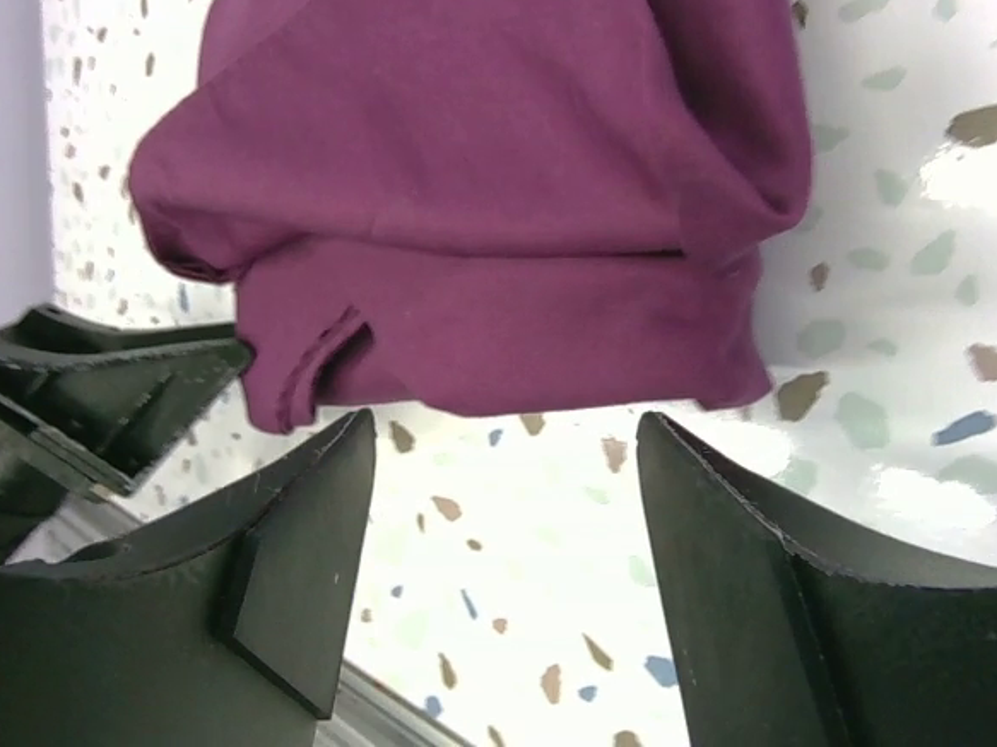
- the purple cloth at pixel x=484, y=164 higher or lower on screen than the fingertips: Higher.
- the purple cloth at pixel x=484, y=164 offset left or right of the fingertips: Left by 0.7 cm.
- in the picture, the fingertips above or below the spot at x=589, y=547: Above.
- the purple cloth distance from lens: 20.5 cm.
